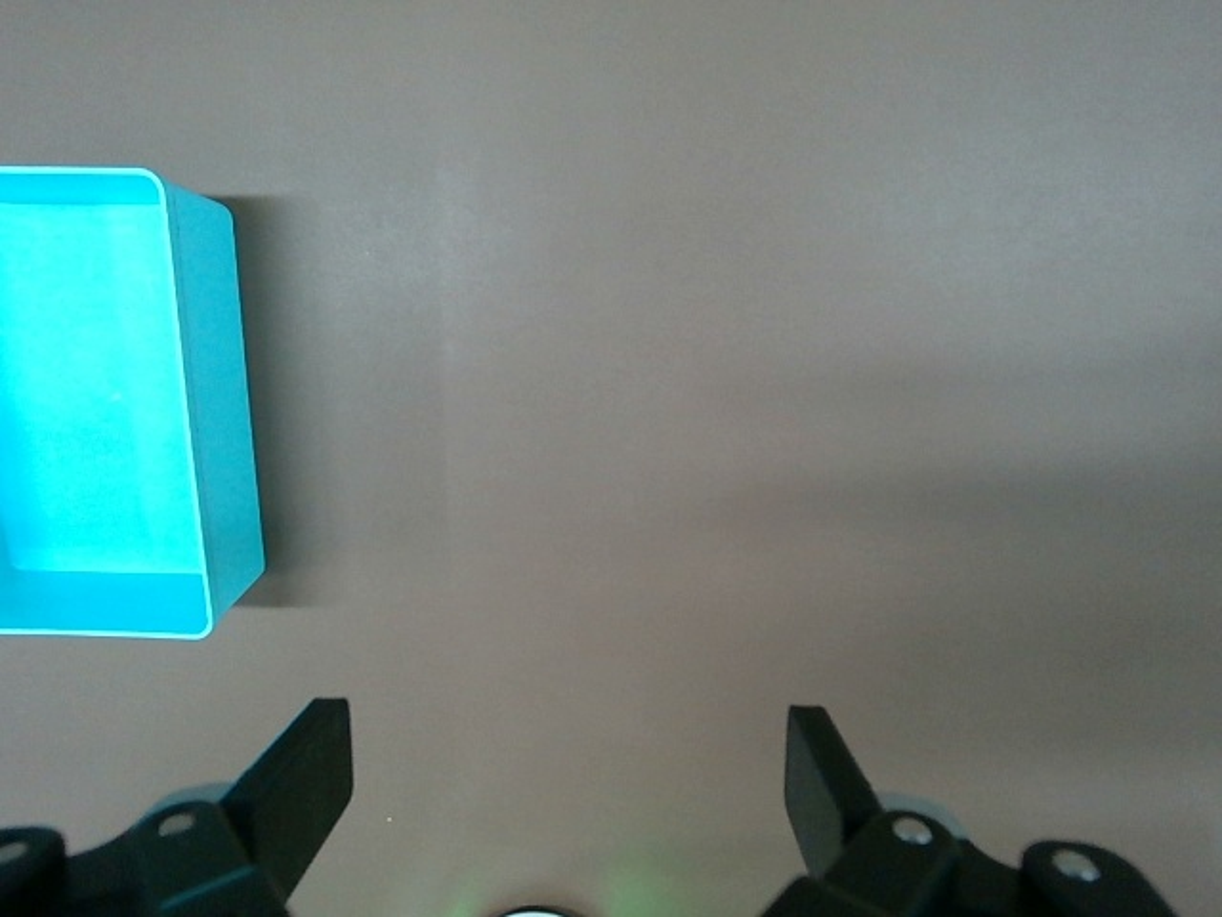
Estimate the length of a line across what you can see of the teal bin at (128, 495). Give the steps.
Actual size ≈ 32.6 cm
Edge pixels: (131, 169), (131, 635)
Size in pixels = 635 − 169 = 466 px
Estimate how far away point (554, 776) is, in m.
0.66
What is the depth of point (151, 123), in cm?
55.1
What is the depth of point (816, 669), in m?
0.63
